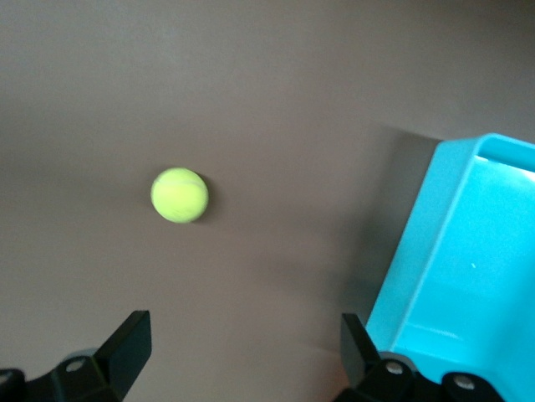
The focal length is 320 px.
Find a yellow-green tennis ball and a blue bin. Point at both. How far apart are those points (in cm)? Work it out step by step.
Yellow-green tennis ball: pixel (179, 193), depth: about 39.9 cm
Blue bin: pixel (454, 309), depth: about 48.0 cm
Difference across the image: about 42.4 cm
Depth difference = 48.0 - 39.9 = 8.1 cm
Distance = sqrt(difference across the image^2 + depth difference^2) = sqrt(42.4^2 + 8.1^2) = 43.2 cm
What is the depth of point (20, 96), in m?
0.43
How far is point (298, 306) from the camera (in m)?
0.48
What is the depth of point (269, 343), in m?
0.50
